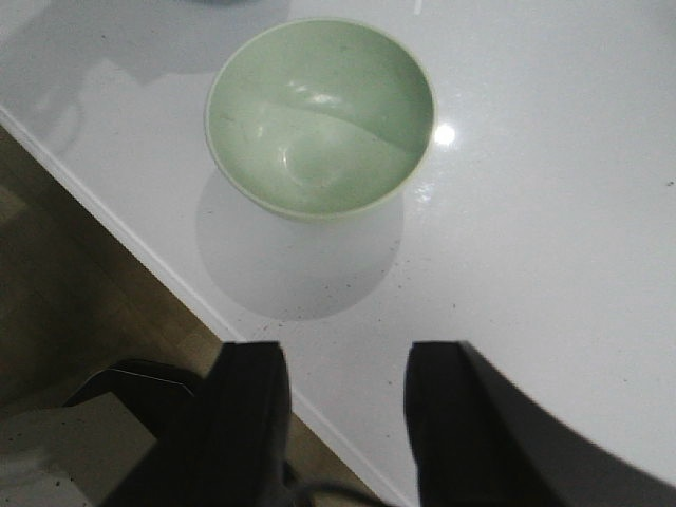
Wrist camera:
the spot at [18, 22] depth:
39.9 centimetres
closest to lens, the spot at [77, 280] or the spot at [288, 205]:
The spot at [288, 205]
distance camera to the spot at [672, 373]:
31.0 centimetres
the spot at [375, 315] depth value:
32.2 centimetres
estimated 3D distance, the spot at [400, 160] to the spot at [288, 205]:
7.4 centimetres
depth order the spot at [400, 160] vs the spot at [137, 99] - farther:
The spot at [137, 99]
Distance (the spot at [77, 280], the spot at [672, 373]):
106.9 centimetres
